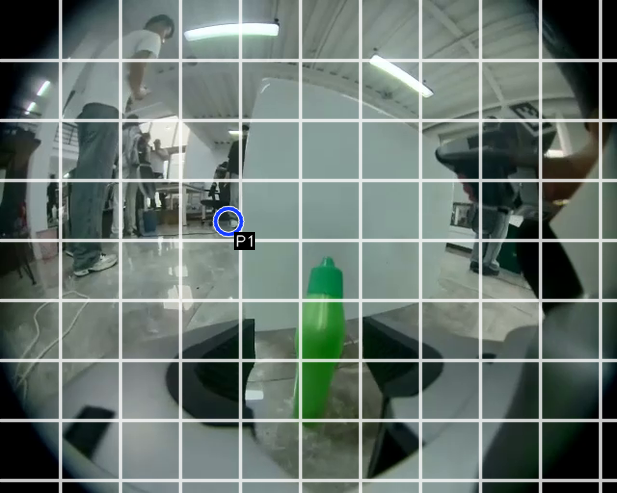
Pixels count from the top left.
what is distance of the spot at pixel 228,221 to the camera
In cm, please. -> That's 259 centimeters.
